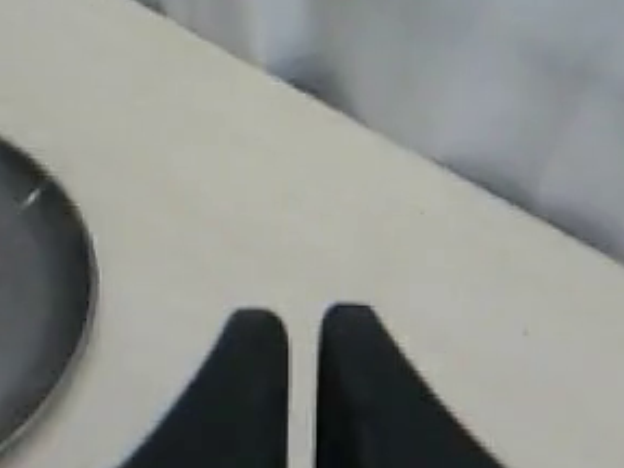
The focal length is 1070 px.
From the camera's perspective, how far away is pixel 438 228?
2.182 feet

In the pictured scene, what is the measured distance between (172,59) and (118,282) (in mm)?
201

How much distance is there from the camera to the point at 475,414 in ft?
1.897

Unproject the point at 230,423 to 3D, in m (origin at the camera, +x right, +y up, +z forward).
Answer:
(-0.007, -0.016, 0.091)

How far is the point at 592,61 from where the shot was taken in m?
0.605

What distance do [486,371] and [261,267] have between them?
0.137 metres

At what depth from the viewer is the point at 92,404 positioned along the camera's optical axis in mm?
534

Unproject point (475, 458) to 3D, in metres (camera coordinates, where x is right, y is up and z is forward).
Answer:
(0.013, -0.017, 0.086)

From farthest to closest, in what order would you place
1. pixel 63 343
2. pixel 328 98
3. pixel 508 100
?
1. pixel 328 98
2. pixel 508 100
3. pixel 63 343

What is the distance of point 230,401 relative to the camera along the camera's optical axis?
9.5 cm

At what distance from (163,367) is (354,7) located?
0.261 meters

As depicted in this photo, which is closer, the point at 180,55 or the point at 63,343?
the point at 63,343

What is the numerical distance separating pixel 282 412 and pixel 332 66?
625 millimetres

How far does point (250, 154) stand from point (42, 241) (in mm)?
152

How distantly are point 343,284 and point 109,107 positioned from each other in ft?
0.639

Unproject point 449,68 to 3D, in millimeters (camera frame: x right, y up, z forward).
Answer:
(85, 103, 658)

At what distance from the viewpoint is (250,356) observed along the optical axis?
0.104 metres

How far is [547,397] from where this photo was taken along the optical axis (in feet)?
1.955

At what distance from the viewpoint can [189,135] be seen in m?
0.676

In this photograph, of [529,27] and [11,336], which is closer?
[11,336]

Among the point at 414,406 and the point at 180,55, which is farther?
the point at 180,55

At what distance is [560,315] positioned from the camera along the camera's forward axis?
2.093ft

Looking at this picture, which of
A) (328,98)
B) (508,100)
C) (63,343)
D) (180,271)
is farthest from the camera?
(328,98)
